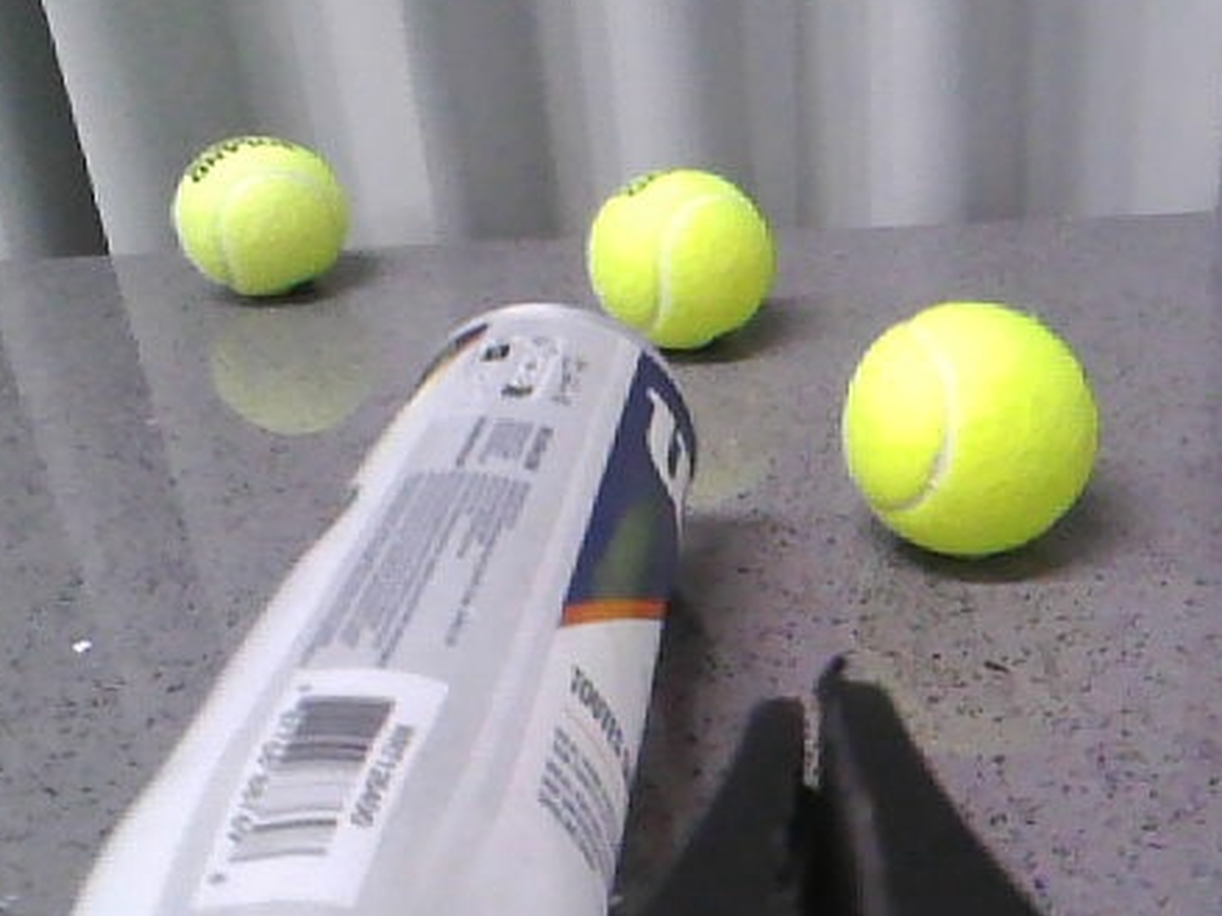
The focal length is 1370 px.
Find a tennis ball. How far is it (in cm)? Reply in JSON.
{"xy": [967, 416], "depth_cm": 33.3}
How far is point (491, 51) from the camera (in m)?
0.650
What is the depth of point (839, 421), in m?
0.452
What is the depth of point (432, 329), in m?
0.549
